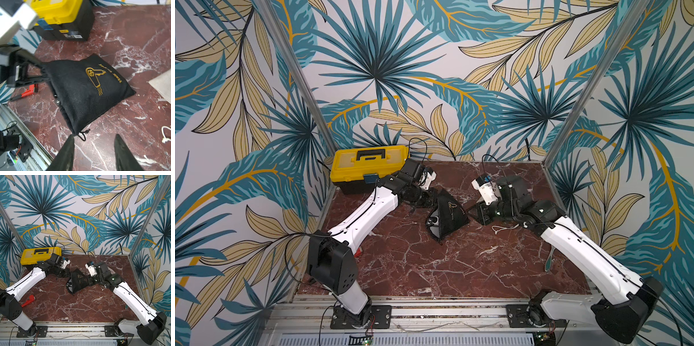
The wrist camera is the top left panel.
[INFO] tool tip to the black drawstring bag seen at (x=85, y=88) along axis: 5 inches
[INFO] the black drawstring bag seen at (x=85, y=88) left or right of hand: Left
